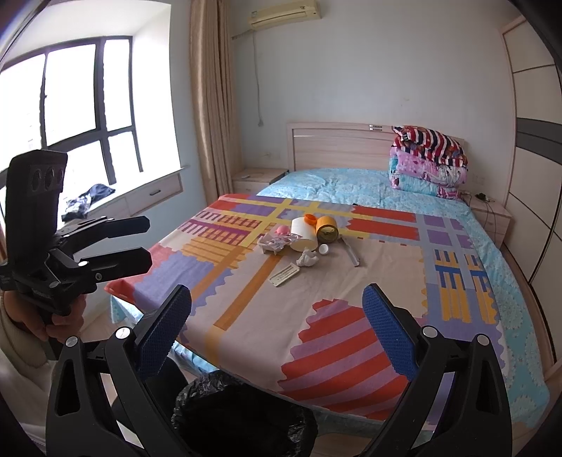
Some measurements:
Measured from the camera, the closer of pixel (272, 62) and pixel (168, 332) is pixel (168, 332).
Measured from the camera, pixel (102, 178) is 5.0 feet away.
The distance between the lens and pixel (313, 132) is 6.5 feet.
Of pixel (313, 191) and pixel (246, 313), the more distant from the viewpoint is pixel (313, 191).
